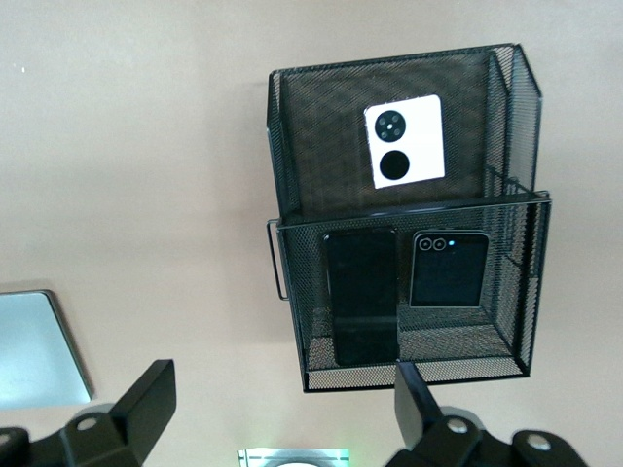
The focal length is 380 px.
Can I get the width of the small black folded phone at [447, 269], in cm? 7.0
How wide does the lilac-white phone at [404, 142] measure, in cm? 7.5
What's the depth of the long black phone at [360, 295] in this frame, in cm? 39.3
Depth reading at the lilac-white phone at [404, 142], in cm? 38.3
